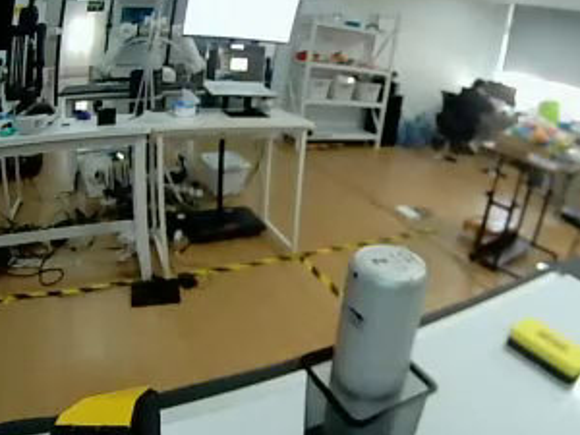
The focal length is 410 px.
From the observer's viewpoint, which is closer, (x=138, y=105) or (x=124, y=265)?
(x=124, y=265)

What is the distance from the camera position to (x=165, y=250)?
1.921 meters

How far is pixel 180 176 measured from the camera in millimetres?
2913

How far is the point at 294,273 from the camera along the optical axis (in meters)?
2.106

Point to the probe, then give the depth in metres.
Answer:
(379, 319), 0.227 metres

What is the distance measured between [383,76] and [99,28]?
12.760 feet

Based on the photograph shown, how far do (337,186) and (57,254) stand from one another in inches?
89.43

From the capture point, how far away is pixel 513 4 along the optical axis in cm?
450.6

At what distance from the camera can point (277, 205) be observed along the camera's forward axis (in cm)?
293.6

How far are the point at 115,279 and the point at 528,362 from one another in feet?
6.247

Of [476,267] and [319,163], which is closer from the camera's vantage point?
[476,267]

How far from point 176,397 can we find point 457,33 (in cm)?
565.5

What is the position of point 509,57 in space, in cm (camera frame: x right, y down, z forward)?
(282.3, -221.3, 462.2)

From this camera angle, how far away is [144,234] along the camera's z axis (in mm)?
1849

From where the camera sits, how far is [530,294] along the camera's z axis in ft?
1.846

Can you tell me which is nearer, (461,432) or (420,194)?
(461,432)

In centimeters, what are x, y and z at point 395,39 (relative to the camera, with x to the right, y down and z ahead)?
(120.1, -221.4, 461.6)

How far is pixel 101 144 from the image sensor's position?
1.543m
